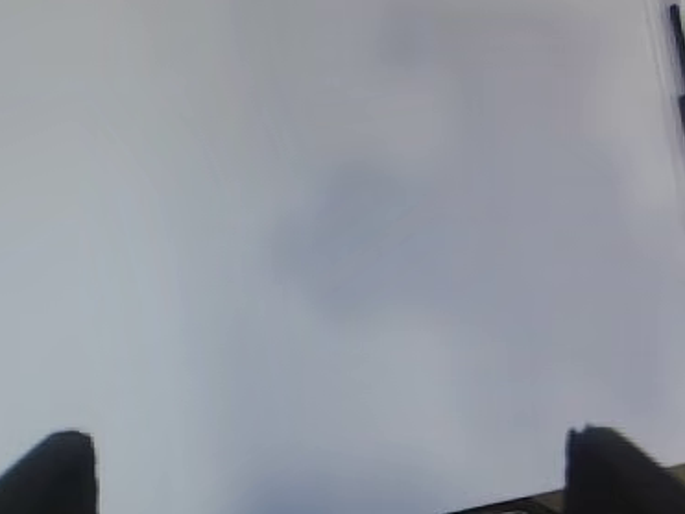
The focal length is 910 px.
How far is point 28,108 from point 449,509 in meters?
0.24

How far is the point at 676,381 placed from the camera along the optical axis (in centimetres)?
40.6

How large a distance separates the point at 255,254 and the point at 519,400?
12.8 centimetres

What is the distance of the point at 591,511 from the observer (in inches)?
4.27

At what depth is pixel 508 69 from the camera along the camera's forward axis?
1.369 feet

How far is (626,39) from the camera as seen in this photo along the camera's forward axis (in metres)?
0.43

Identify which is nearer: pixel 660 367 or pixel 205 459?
pixel 205 459

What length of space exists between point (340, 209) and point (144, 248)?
0.274 ft

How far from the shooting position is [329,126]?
39.2cm

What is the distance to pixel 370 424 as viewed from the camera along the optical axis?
0.37 meters

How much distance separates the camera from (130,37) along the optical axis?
0.38 metres

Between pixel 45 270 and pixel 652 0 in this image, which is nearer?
pixel 45 270

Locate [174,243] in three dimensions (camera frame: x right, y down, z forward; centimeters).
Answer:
(-6.8, -0.6, 36.7)

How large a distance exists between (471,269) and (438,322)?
28 mm

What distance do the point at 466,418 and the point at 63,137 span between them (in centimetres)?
20.2

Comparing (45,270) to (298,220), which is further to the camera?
(298,220)

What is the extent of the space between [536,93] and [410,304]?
117 mm

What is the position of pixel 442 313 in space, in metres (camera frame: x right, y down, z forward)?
(0.042, 0.024, 0.388)

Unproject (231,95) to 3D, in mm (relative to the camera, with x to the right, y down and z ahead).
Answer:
(-47, -69, 385)

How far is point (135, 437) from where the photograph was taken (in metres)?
0.35

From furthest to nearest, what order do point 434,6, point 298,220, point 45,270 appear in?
point 434,6 → point 298,220 → point 45,270

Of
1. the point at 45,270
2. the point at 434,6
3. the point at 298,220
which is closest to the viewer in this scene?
the point at 45,270

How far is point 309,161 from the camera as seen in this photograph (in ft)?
1.27
